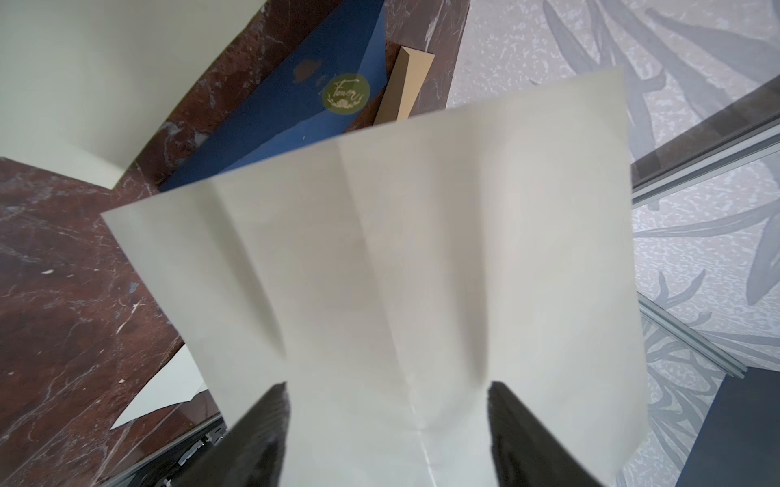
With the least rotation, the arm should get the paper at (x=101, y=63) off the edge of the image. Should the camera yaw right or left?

Right.

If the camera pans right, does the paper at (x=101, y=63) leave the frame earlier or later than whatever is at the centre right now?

Earlier.

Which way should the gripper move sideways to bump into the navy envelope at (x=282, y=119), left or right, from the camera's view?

Left.

